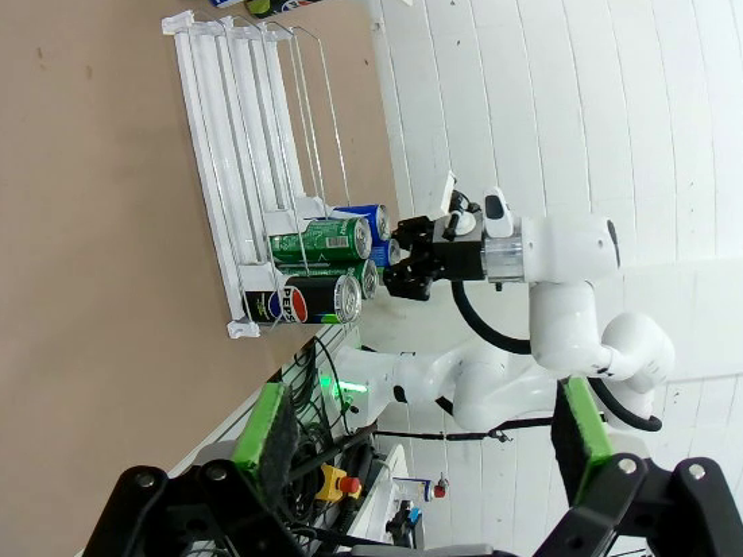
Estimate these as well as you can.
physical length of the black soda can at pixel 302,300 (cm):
14
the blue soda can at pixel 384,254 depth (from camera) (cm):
67
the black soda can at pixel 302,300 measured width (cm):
5
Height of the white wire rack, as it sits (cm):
5
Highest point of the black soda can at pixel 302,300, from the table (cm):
15
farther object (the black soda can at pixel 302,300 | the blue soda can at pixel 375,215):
blue soda can
